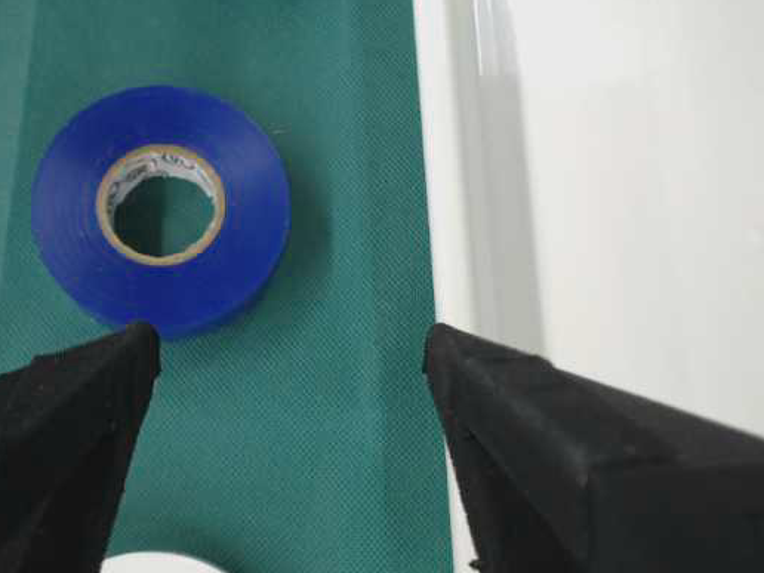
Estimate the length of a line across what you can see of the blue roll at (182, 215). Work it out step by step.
Actual size ≈ 7.3 cm
Opposite edges: (36, 178), (285, 241)
Size in pixels = √((285 - 36)² + (241 - 178)²) = 257 px
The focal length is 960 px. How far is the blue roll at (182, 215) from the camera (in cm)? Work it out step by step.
Depth = focal length · actual size / size in pixels = 960 · 7.3 / 257 = 27.3 cm
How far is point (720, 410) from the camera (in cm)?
29.1
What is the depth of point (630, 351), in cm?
29.3
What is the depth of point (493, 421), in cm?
11.9
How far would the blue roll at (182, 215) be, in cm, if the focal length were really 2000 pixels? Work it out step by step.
Depth = focal length · actual size / size in pixels = 2000 · 7.3 / 257 = 56.8 cm
